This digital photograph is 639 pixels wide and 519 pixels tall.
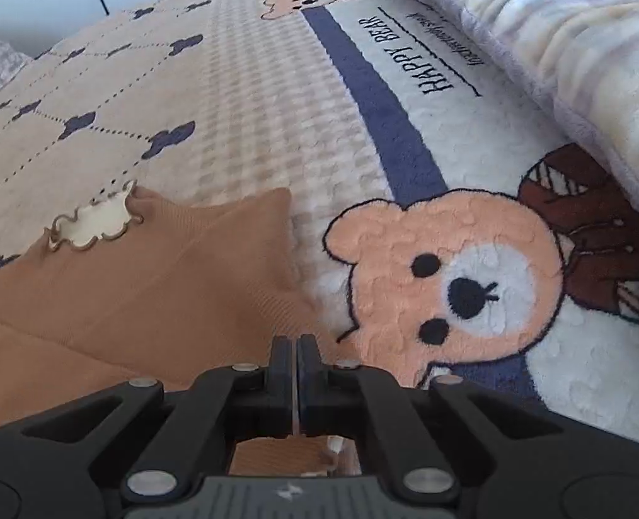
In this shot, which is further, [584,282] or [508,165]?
[508,165]

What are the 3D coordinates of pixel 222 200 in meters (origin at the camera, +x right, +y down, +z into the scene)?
(-0.069, -0.042, 0.328)

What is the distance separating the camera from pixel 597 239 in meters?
0.207

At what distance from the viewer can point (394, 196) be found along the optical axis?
27.9cm

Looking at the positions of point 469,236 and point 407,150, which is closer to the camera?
point 469,236

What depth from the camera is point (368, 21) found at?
518 millimetres

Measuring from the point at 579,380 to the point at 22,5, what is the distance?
1864 millimetres

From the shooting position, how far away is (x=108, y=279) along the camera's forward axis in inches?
11.36

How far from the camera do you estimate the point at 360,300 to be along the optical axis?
233 mm

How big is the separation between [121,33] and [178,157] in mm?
672

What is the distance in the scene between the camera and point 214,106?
45.5cm

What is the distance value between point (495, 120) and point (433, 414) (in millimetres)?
272

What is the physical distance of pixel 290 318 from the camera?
20.9cm

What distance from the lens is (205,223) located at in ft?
0.949

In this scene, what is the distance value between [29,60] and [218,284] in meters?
1.167

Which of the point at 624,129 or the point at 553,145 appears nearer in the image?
the point at 624,129

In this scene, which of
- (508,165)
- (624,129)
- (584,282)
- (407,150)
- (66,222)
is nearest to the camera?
(624,129)

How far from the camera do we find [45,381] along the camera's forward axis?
225mm

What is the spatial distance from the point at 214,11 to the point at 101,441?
2.695 ft

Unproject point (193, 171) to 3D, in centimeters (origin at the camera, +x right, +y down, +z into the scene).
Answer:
(-10.2, -7.1, 36.8)

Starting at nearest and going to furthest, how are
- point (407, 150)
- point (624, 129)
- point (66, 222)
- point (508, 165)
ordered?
point (624, 129) → point (508, 165) → point (407, 150) → point (66, 222)

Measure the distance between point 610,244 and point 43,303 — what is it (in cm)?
35.2

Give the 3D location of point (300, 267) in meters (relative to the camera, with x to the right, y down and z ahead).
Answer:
(-0.010, 0.004, 0.259)
